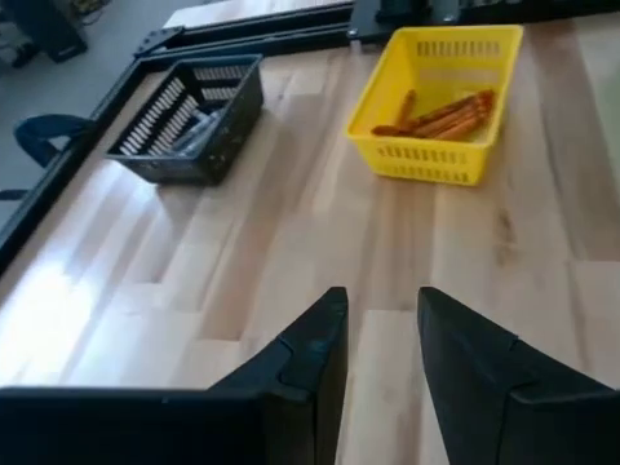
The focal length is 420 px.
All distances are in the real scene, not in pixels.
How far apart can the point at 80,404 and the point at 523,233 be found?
30.5 cm

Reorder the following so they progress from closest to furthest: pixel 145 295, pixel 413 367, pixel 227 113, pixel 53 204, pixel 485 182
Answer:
pixel 413 367 → pixel 485 182 → pixel 145 295 → pixel 227 113 → pixel 53 204

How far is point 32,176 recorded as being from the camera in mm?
2365

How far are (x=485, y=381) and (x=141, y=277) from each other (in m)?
0.357

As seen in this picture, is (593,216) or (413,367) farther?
(593,216)

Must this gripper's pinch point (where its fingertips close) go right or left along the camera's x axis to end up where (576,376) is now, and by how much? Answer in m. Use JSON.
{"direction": "right", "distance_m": 0.019}

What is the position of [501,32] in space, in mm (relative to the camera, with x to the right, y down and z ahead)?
(165, -172, 343)

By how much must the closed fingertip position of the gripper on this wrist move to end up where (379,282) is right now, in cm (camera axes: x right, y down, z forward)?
(3.0, 1.6, 19.3)

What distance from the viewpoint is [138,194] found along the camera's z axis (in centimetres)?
44.8

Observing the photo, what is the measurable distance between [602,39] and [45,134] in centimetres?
62.3

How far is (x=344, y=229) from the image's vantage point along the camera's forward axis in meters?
0.340

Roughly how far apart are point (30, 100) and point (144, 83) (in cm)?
297.0

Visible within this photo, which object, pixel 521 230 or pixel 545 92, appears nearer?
pixel 521 230

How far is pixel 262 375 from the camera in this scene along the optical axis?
6.2 cm

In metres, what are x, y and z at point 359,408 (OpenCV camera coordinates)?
(0.031, 0.108, 0.252)

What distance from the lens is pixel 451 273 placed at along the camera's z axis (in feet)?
0.941

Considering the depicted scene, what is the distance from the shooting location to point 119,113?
56.3cm

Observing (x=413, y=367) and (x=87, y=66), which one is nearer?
(x=413, y=367)

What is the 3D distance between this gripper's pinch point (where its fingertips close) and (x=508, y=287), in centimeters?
19.5

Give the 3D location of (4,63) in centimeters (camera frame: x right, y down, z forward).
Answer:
(-239.0, -132.7, 351.8)

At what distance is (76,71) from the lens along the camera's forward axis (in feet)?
10.027

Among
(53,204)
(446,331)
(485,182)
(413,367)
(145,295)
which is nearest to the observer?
(446,331)

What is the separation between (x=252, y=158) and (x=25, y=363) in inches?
10.23

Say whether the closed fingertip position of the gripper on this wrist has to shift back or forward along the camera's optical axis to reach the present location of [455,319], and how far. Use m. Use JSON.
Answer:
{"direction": "back", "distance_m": 0.028}

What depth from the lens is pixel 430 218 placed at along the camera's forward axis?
32.0cm

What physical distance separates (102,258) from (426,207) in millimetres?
298

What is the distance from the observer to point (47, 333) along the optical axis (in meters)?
0.369
